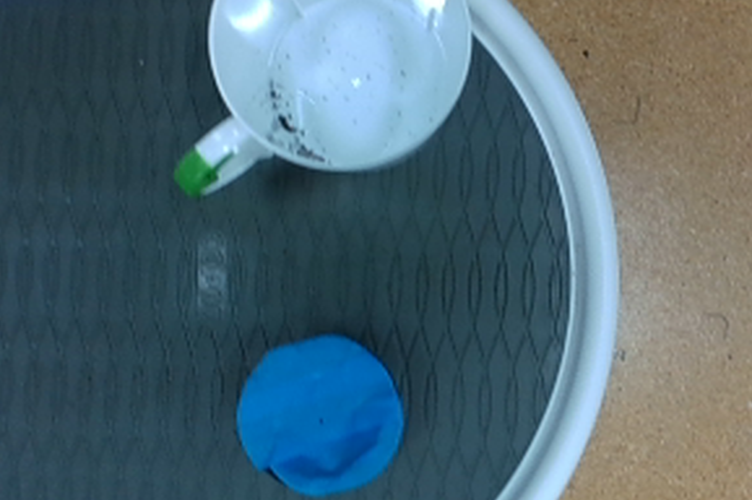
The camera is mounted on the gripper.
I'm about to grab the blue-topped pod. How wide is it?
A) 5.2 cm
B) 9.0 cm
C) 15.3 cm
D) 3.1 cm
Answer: A) 5.2 cm
